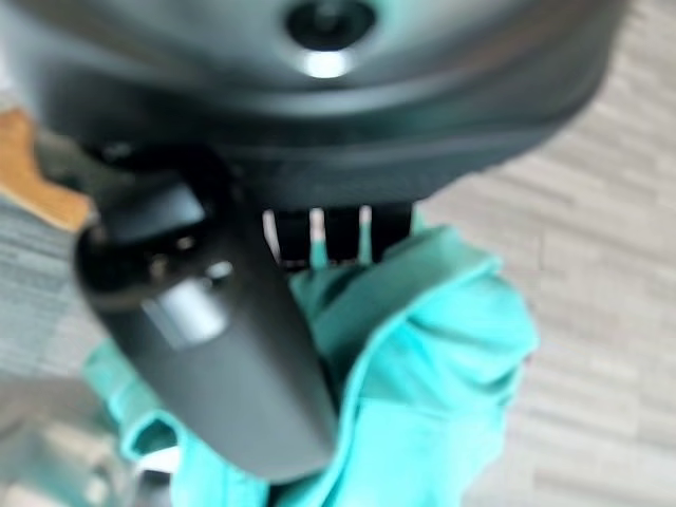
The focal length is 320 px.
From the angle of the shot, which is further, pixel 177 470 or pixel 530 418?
pixel 530 418

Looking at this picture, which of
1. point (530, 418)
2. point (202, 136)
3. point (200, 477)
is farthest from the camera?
point (530, 418)

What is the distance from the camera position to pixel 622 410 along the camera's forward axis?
0.654 meters

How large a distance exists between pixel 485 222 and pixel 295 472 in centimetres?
71.6

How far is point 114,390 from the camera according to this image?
106 mm

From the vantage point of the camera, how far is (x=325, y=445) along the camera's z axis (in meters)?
0.078

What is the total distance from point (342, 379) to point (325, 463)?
2.1cm

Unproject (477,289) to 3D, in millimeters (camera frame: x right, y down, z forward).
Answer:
(41, 7, 92)

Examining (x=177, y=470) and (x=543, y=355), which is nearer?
(x=177, y=470)

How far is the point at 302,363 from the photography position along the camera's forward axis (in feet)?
0.221

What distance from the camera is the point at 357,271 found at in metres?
0.104

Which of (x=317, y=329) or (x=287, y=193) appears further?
(x=317, y=329)

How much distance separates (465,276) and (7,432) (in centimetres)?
27.3

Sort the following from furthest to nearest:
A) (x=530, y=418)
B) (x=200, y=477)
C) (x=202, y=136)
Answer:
(x=530, y=418) → (x=200, y=477) → (x=202, y=136)

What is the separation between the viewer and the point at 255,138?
0.172 feet

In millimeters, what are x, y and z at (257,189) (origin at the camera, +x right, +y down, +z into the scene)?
(-16, -14, 62)

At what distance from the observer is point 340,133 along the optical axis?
5.3 cm

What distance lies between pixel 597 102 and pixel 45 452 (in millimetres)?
1091

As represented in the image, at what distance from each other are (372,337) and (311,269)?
0.126 feet

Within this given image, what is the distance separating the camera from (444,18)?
4.3 cm

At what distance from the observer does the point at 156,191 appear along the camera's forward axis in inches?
1.97

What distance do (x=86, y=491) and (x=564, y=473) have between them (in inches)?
31.58

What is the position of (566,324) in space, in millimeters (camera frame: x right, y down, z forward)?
(487, 130, 678)
